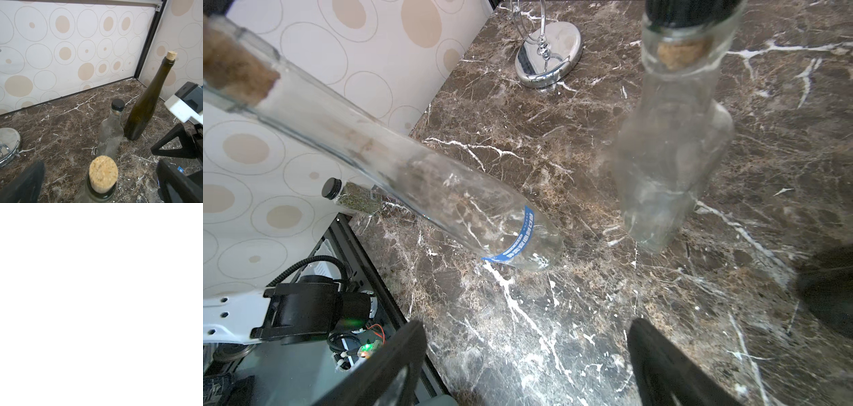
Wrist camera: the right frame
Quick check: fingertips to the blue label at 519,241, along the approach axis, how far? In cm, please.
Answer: 10.6 centimeters
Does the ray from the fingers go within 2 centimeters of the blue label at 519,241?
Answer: No
